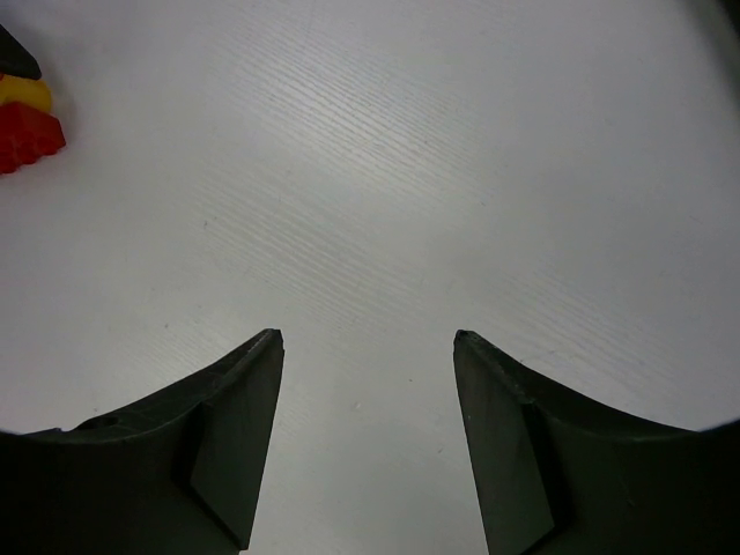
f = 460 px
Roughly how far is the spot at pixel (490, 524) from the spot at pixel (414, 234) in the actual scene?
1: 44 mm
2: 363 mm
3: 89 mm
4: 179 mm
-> 4
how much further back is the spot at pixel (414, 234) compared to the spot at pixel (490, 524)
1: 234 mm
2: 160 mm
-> 2
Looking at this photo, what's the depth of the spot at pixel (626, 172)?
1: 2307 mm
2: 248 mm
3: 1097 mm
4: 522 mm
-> 2
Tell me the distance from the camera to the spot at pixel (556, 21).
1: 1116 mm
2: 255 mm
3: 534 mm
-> 2
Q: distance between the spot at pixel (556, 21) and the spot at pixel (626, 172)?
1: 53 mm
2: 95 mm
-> 2
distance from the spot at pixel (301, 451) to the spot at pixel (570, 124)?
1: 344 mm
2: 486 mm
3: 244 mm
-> 3
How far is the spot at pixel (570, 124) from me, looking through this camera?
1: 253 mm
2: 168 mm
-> 1
